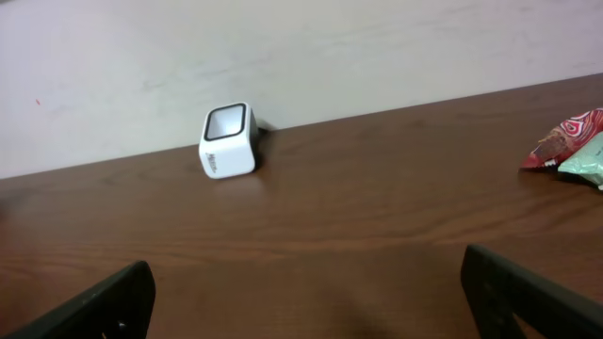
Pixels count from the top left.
- What's the depth of the packets near (572, 141) in this frame (inches)?
- 12.8 inches.
- Pixel (582, 102) — depth (inches)?
- 17.3 inches.
- Less than 12 inches between the lens and pixel (113, 76)?
- No.
- Pixel (204, 94) or pixel (237, 253), farther from camera?
- Pixel (204, 94).
- Could you work out the distance between the packets near (572, 141) and pixel (504, 215) (inches)?
- 4.5 inches.
- depth check: pixel (504, 215) vs pixel (121, 64), which is farther
- Pixel (121, 64).
